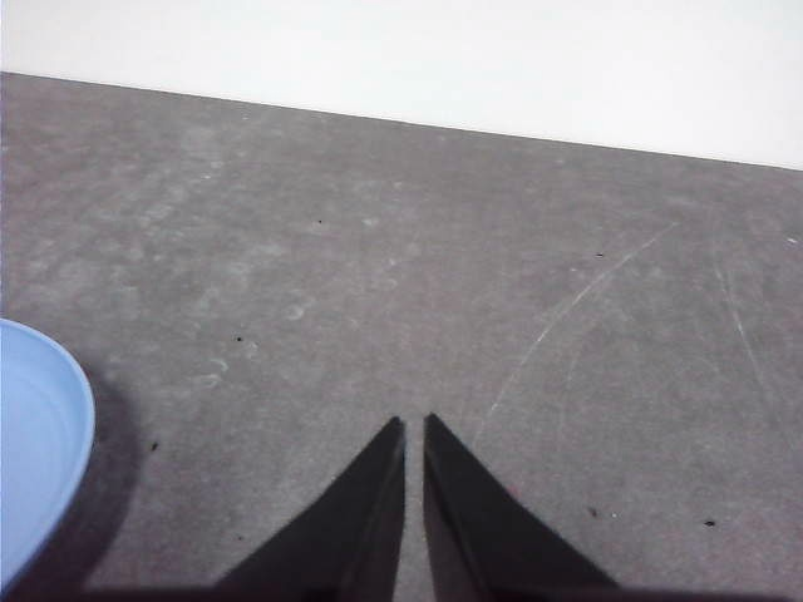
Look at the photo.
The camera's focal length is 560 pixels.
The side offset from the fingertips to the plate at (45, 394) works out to 7 inches to the left.
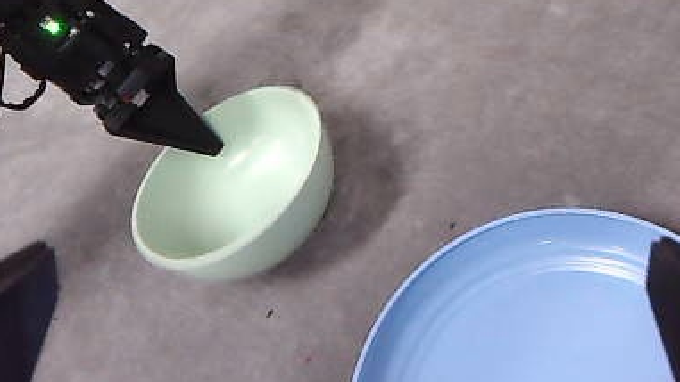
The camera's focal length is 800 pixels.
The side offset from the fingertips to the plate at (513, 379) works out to 3 inches to the right.
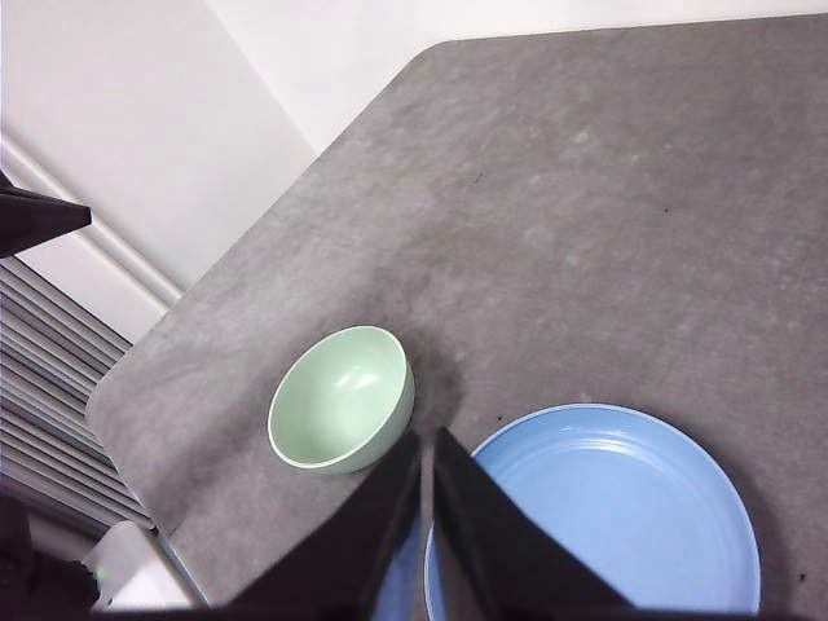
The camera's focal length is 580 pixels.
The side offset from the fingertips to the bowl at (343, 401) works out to 3 inches to the left.
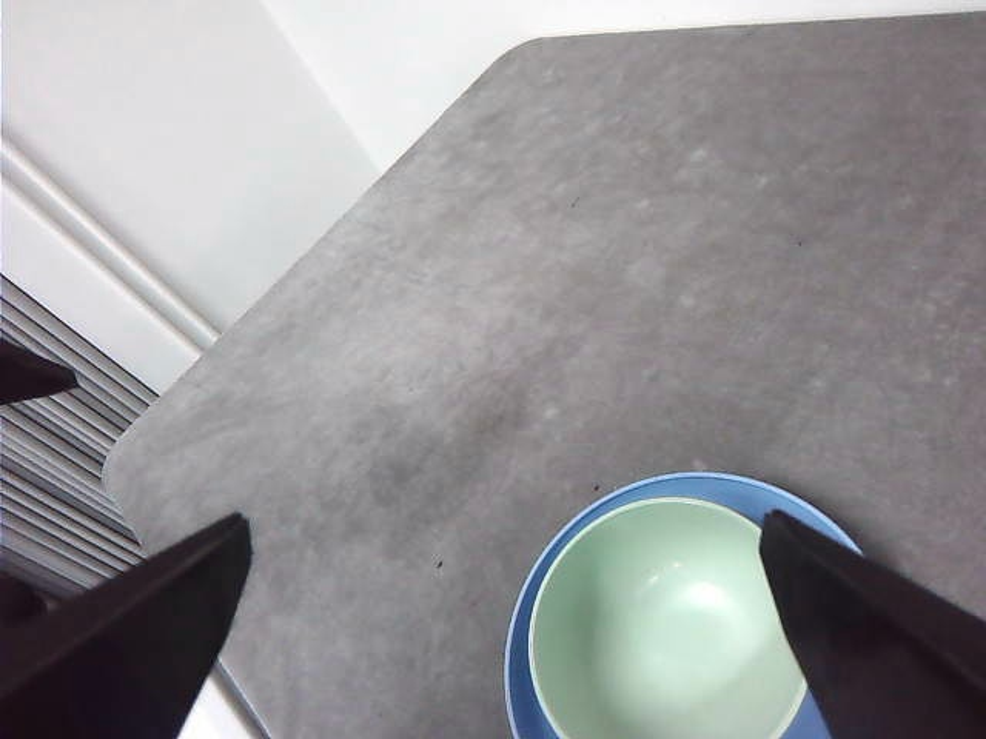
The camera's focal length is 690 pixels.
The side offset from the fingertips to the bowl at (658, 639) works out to 3 inches to the right.
